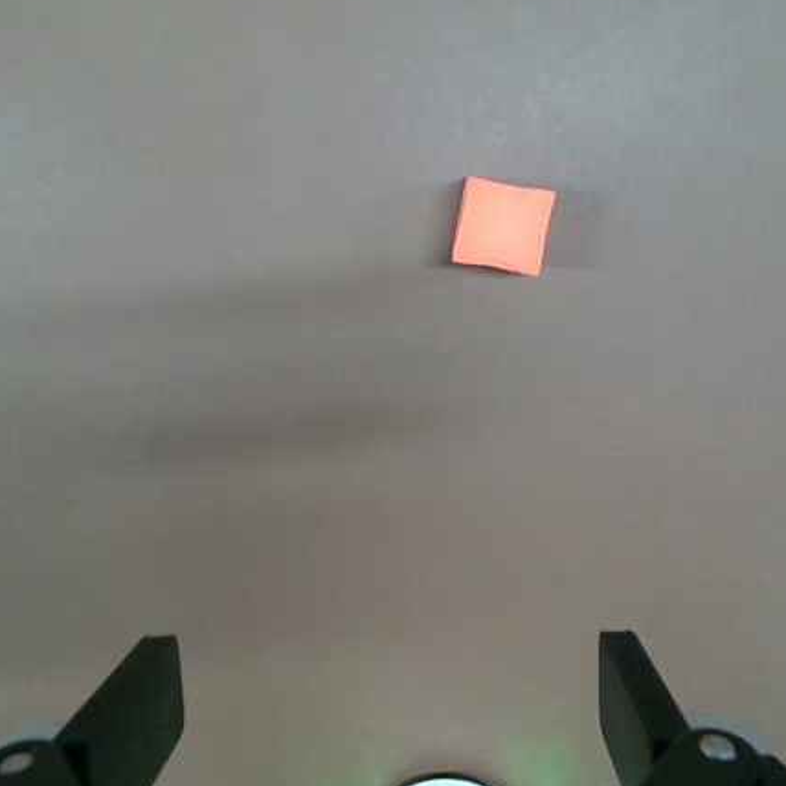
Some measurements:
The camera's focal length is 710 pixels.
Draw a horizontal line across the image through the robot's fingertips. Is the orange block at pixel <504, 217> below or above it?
above

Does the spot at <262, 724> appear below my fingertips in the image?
yes

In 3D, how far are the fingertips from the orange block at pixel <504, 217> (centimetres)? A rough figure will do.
about 42 cm

